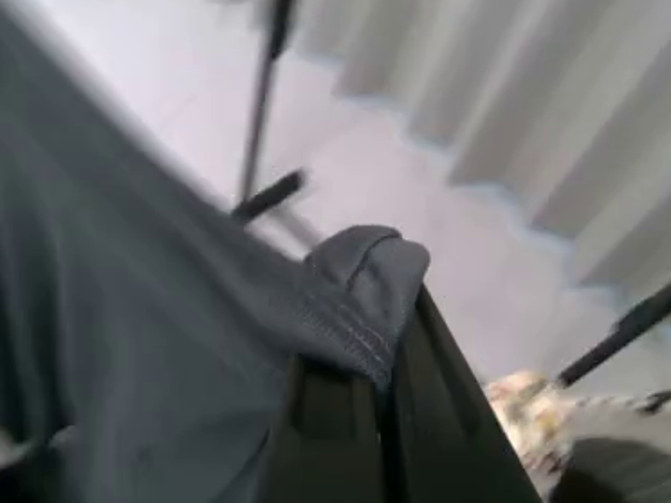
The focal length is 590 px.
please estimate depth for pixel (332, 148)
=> 1.6 m
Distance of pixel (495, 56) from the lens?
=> 1.4 m
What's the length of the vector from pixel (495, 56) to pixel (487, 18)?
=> 0.1 m
